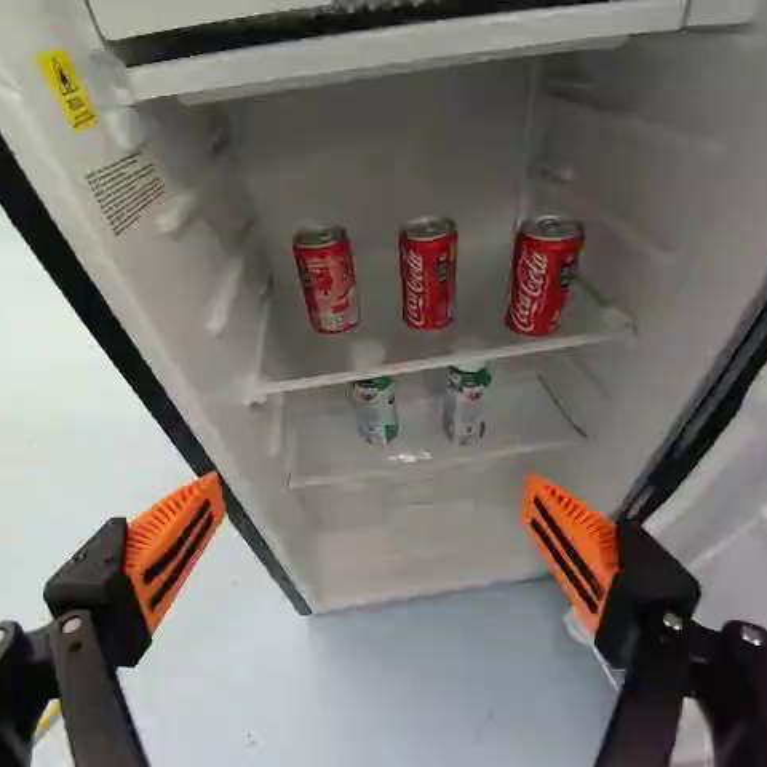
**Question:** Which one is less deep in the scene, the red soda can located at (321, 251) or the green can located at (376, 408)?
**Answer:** The red soda can.

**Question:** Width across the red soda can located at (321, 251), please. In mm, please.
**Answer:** ~53 mm.

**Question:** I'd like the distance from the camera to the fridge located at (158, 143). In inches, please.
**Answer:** ~10.8 in.

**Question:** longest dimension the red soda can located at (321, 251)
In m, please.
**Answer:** ~0.107 m.

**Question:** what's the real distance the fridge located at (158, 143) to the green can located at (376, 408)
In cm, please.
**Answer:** ~33.5 cm.

